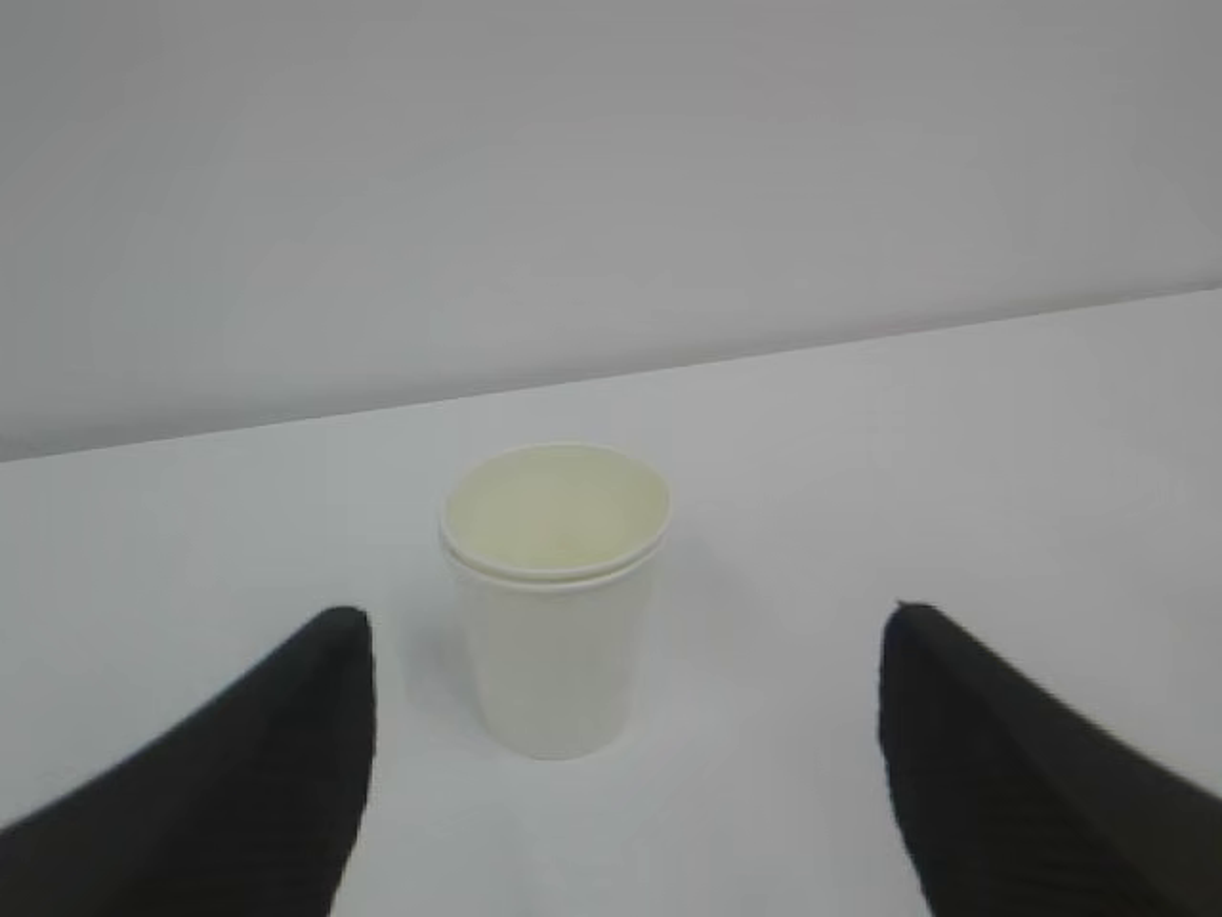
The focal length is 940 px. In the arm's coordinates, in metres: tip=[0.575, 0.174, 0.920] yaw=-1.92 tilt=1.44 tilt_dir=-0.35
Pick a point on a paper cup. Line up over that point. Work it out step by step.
Paper cup: at (556, 612)
Going straight down, the gripper lands: below the picture
Error right in the picture ≈ -0.013 m
Error up in the picture ≈ 0.121 m
Picture right, in the arm's axes = (cos(yaw), sin(yaw)) = (cos(-1.92), sin(-1.92)) = (-0.342, -0.940)
Picture up, in the arm's axes = (-sin(yaw), cos(yaw)) = (0.940, -0.342)
Move = error right × picture right + error up × picture up = -0.013 × (-0.342, -0.940) + 0.121 × (0.940, -0.342) = (0.118, -0.029) m
Goal = tip + move = (0.575, 0.174) + (0.118, -0.029) = (0.693, 0.145) m
Distance to move = √(0.118² + (-0.029)²) = 0.122 m
Lined up before moving (within 0.02 m)? 0.122 ≥ 0.02, so no
